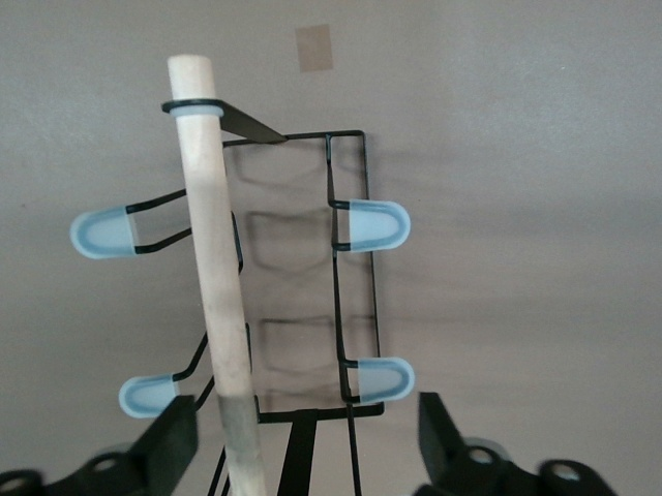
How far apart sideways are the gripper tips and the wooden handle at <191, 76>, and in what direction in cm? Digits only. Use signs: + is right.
-3.2
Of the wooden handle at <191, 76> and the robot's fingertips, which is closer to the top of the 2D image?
the wooden handle at <191, 76>
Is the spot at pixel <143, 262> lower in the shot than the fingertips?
no
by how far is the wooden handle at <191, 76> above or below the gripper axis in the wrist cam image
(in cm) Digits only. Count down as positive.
-11.9
